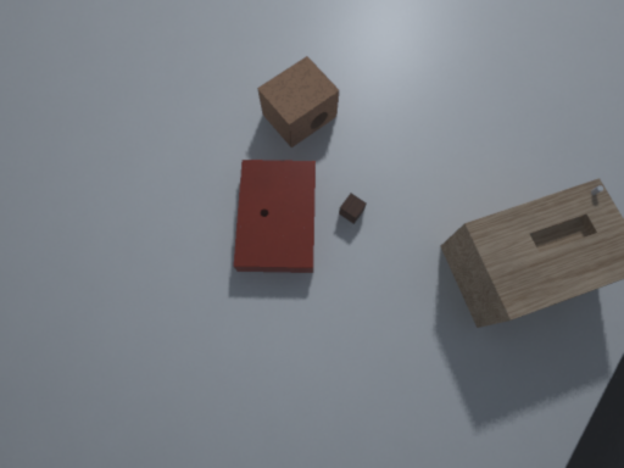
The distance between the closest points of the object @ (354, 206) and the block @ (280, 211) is 1 in.
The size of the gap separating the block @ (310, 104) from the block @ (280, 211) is 1 in.
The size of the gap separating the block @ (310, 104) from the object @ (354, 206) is 4 in.
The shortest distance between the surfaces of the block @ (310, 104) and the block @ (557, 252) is 8 in.
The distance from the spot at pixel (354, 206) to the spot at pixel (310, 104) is 5 in.
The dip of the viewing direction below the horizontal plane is 73 degrees.
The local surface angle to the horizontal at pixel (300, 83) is 0 degrees.
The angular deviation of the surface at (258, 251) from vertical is 90 degrees.
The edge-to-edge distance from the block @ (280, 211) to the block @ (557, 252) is 5 in.
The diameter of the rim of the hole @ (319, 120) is 1 in.
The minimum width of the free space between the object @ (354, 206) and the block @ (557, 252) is 4 in.
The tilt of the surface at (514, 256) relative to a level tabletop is 0 degrees.
